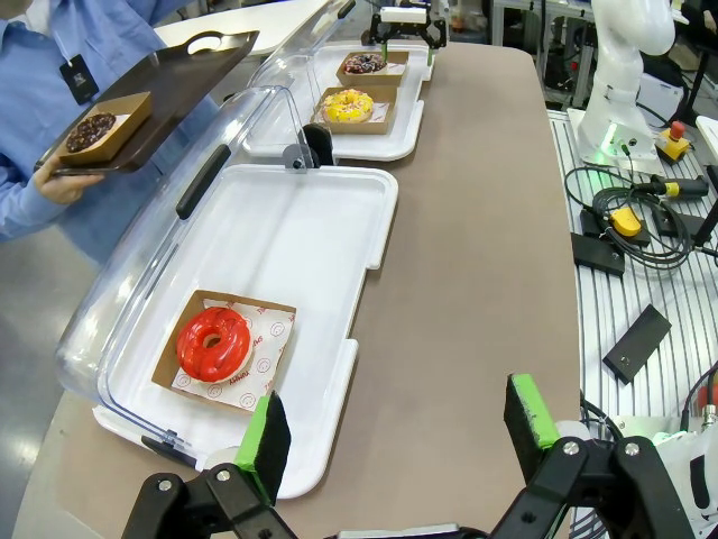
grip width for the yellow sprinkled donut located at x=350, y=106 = 0.09 metres
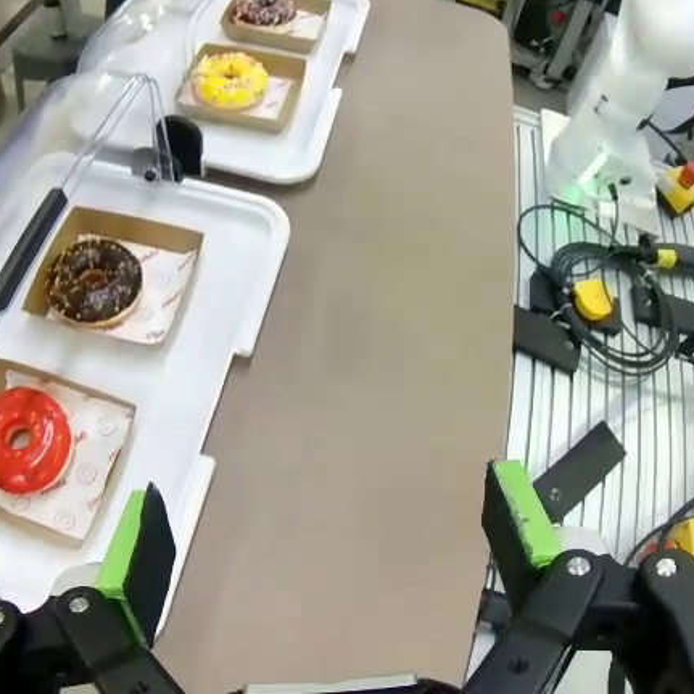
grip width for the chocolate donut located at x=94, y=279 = 0.09 metres
